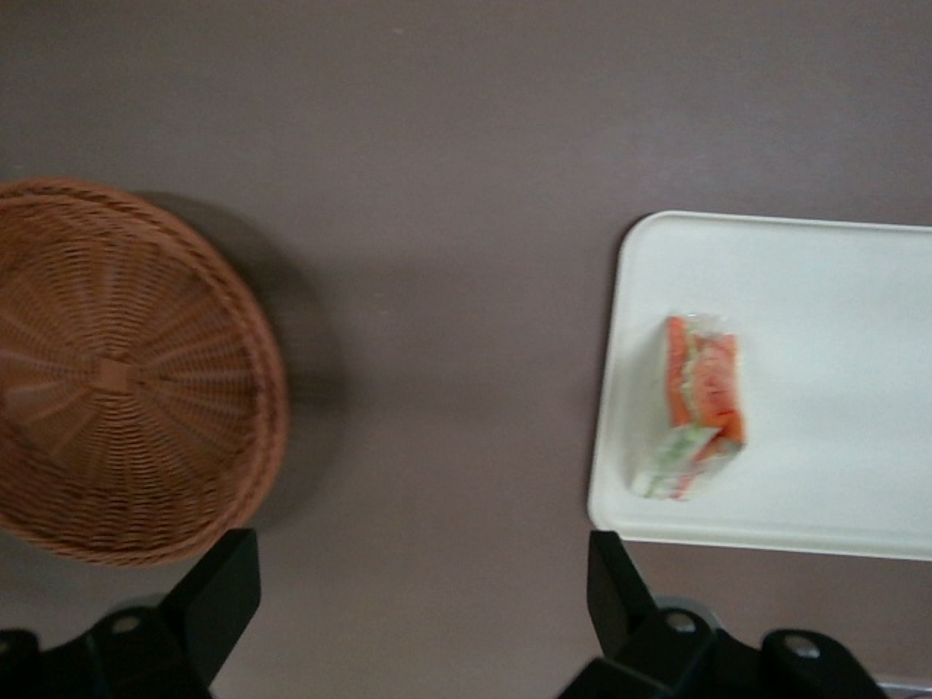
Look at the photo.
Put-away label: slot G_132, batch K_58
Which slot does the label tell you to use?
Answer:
Slot G_132
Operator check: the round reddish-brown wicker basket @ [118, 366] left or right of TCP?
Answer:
Left for the round reddish-brown wicker basket @ [118, 366].
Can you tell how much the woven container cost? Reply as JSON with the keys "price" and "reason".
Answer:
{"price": null, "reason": "I can't tell the price from the photo"}
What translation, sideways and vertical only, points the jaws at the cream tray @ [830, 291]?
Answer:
11.1 in to the right and 2.3 in up, then it's aligned.
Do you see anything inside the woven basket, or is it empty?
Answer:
The visible part of the basket is empty.
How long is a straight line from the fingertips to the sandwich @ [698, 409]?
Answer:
That's about 9.5 in.
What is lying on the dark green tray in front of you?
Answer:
The tray is whitish, not green; a clear-wrapped, orange-red and pale item is on it.
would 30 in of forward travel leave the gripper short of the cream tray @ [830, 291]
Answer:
Nope.
